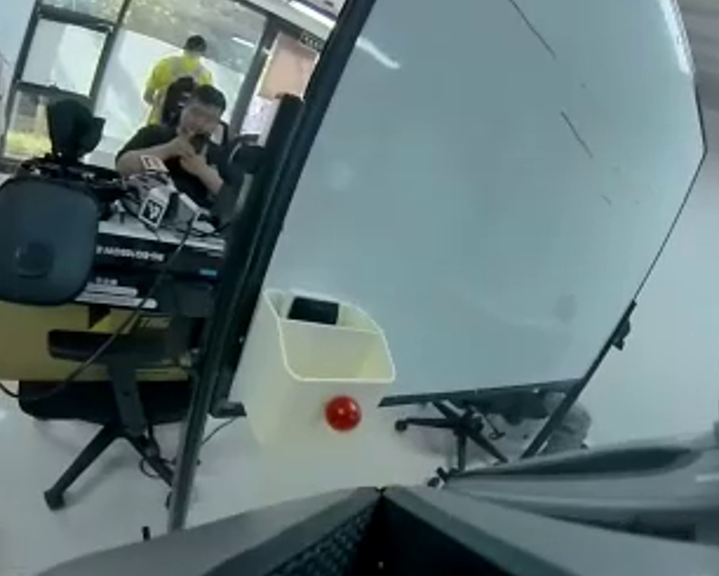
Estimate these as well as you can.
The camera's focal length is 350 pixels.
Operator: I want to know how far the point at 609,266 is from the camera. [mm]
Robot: 700 millimeters
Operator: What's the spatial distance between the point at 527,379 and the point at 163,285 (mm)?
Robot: 852 millimeters
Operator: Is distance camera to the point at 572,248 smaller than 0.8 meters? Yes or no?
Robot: yes
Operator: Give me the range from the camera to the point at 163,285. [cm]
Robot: 74.5 centimeters
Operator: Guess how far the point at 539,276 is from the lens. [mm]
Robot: 557 millimeters
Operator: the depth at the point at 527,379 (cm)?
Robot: 74.3 centimeters
